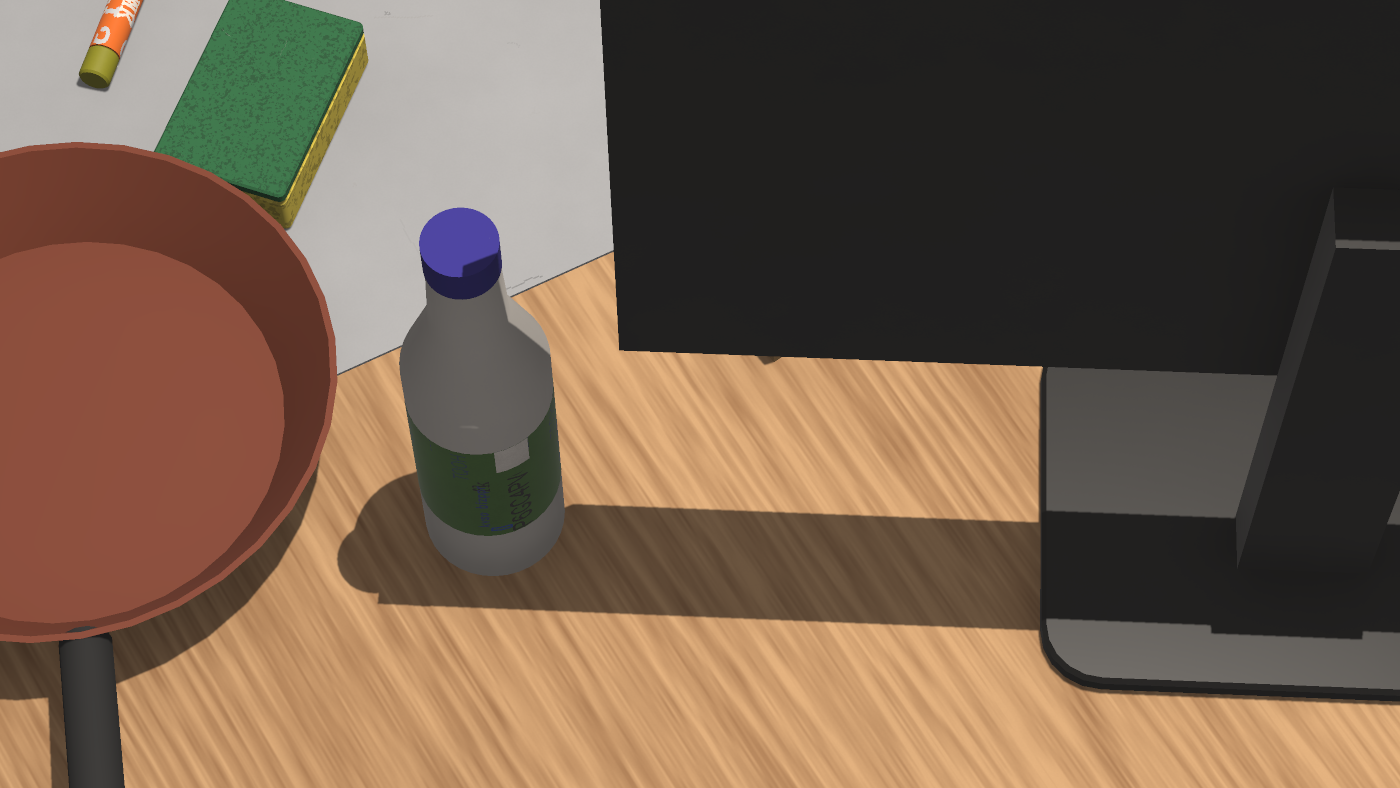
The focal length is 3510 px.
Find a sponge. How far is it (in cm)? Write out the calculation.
Pixel: (268, 99)
Edges: (197, 64), (335, 131)
Size in pixels = sqrt((335 - 197)^2 + (131 - 64)^2) = 153 px
True size: about 6.8 cm
Distance = focal length * true size / size in pixels = 3510 * 6.8 / 153 = 156.0 cm
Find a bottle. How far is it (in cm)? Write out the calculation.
Pixel: (480, 406)
Edges: (404, 399), (552, 383)
Size in pixels = sqrt((552 - 404)^2 + (399 - 383)^2) = 149 px
True size: about 5.8 cm
Distance = focal length * true size / size in pixels = 3510 * 5.8 / 149 = 136.6 cm
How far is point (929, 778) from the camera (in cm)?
145.0
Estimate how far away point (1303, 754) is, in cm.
145.4
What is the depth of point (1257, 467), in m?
1.431
